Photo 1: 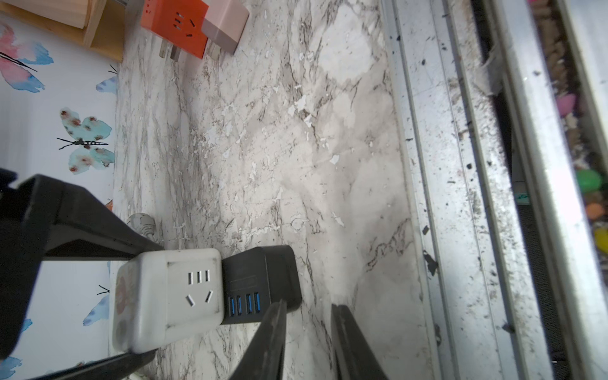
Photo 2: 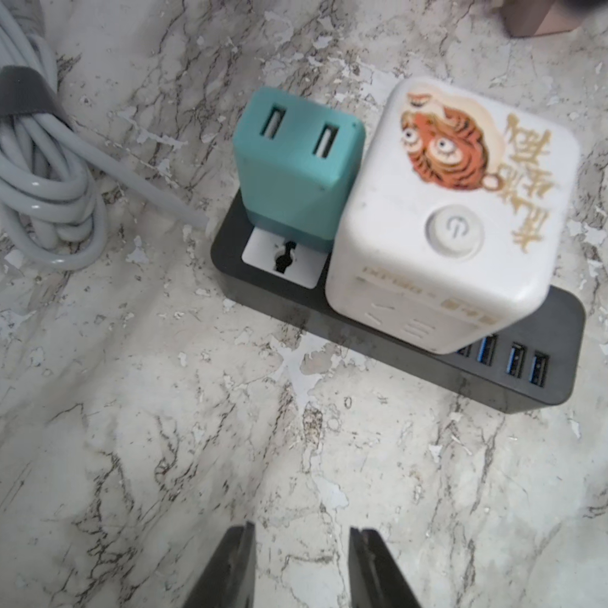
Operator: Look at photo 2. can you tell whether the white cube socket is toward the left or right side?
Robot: right
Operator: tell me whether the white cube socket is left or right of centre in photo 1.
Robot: left
